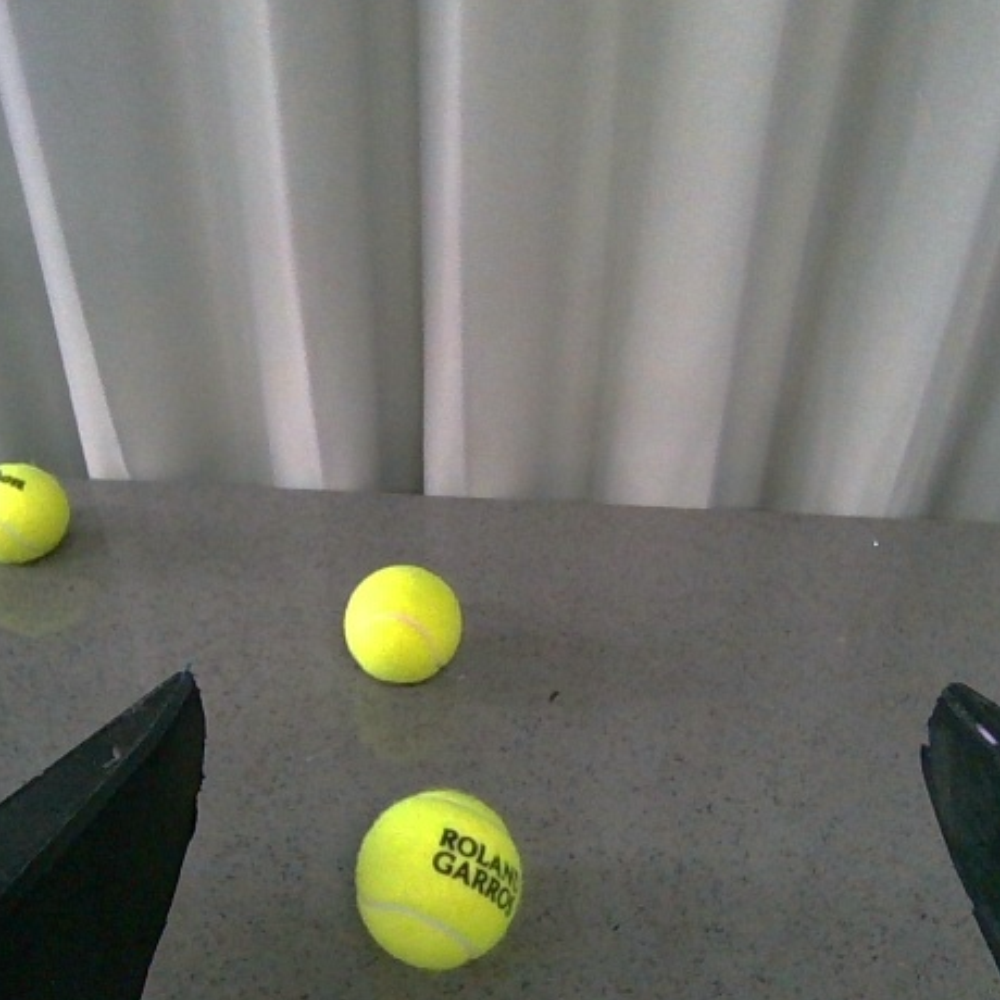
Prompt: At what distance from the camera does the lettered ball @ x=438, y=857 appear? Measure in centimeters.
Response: Approximately 33.3 cm.

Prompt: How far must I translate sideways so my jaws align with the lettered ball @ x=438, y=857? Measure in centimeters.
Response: Just about 2.4 cm left.

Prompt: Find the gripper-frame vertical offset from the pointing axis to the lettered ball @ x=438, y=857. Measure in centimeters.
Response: Nudge it 21.4 cm down.

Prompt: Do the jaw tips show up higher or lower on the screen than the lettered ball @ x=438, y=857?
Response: In the photo, the jaw tips appear higher than the lettered ball @ x=438, y=857.

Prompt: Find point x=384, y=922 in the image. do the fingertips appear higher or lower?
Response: The fingertips are higher in the image.

